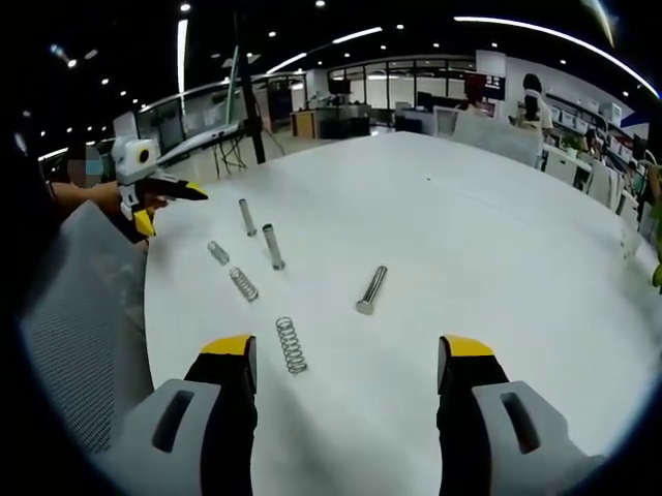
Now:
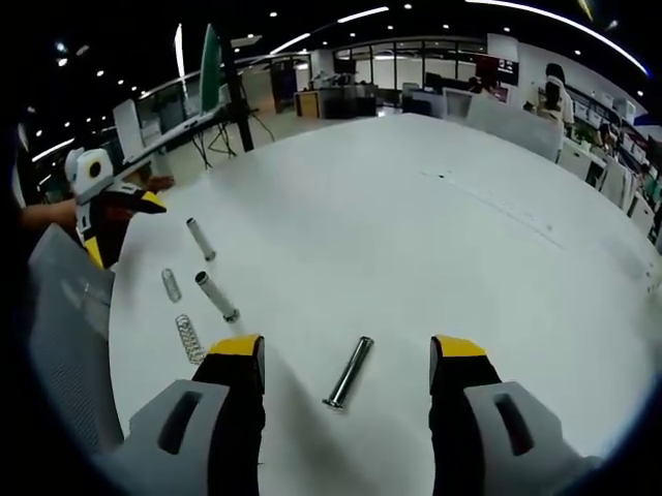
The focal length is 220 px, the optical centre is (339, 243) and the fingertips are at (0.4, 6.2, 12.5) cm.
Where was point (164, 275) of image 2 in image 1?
[210, 246]
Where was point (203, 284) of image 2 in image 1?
[267, 232]
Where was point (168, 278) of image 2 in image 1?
[214, 247]
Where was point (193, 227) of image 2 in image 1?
[243, 206]
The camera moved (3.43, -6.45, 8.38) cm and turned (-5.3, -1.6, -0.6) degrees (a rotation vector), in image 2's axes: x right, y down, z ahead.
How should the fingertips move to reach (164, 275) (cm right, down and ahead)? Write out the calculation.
Same point in image 1: (210, 246)
Lens distortion: too large to triangulate
Estimated depth ≈ 21.0 cm
Right of the camera ≈ -22.1 cm
Down from the camera ≈ 4.1 cm
Offset = (right, down, depth) − fingertips = (-22.1, 4.1, 21.0) − (0.4, 6.2, 12.5) = (-22.5, -2.1, 8.5) cm
Between the fingers? no
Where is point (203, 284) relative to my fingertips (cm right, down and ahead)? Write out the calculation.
Same point in image 1: (267, 232)
Lens distortion: too large to triangulate
Estimated depth ≈ 14.0 cm
Right of the camera ≈ -10.3 cm
Down from the camera ≈ 3.1 cm
Offset = (right, down, depth) − fingertips = (-10.3, 3.1, 14.0) − (0.4, 6.2, 12.5) = (-10.7, -3.1, 1.5) cm
Between the fingers? no
